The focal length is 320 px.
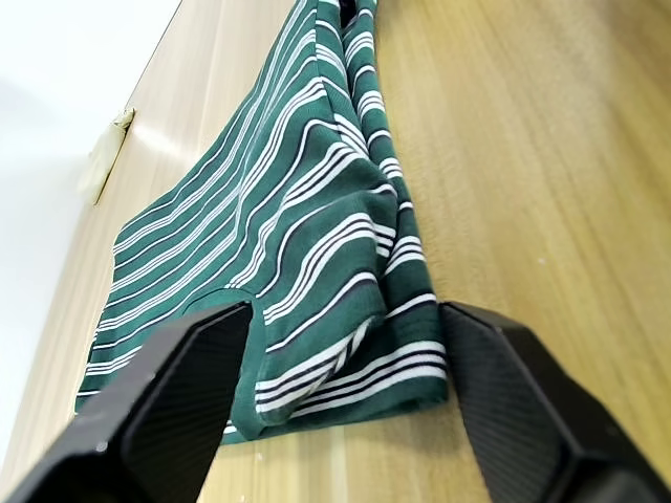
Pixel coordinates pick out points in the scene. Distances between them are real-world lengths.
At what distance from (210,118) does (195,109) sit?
62 millimetres

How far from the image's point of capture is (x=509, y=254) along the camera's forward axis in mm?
99

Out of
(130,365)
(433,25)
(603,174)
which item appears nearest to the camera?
(130,365)

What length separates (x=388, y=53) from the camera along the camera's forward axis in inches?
6.38

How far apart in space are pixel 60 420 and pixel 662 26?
53.2 cm

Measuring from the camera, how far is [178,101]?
405 millimetres

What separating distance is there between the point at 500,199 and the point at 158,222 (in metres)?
0.285

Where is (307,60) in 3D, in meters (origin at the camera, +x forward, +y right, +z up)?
(0.150, -0.016, 0.100)

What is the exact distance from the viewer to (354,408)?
0.105 m

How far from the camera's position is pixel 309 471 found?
12.0cm

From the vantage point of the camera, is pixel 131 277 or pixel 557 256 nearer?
pixel 557 256

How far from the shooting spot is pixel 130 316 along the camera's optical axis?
0.259 meters

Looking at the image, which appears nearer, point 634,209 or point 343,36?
point 634,209

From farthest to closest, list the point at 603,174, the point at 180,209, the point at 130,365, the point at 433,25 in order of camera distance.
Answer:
the point at 180,209 → the point at 433,25 → the point at 603,174 → the point at 130,365

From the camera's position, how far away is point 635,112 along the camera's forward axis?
0.088 m

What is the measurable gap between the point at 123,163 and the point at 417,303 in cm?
56.9

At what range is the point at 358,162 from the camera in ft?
0.383

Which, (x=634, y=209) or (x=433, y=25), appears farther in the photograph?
(x=433, y=25)

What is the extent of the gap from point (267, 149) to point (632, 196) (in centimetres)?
13.9

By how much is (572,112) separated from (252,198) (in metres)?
0.135

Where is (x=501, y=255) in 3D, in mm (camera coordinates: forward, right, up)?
(100, 50, 5)

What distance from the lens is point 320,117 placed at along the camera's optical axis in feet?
0.433

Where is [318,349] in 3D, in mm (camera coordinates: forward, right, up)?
(96, -7, -24)
